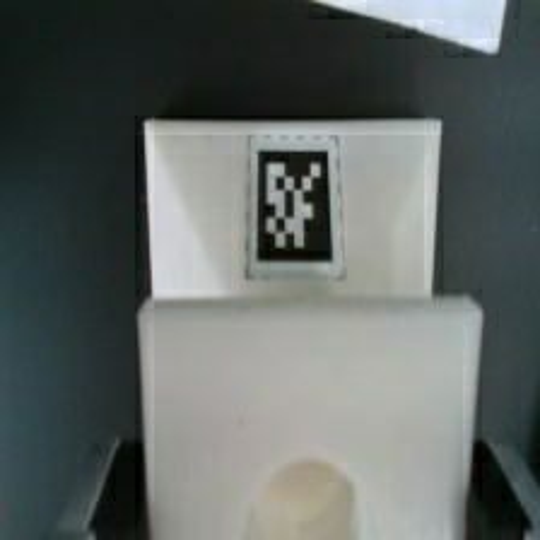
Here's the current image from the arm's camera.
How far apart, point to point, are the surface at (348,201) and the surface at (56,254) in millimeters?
The distance is about 96 mm.
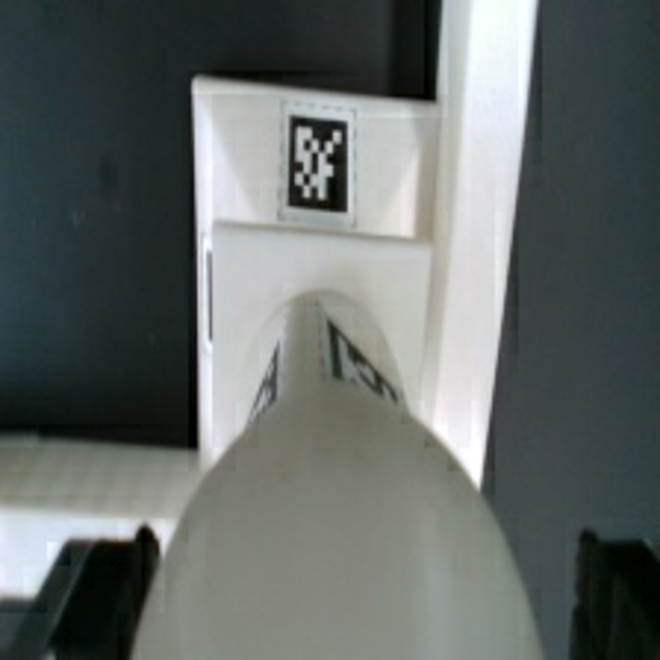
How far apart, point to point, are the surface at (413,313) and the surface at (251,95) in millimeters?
The distance is about 75 mm.
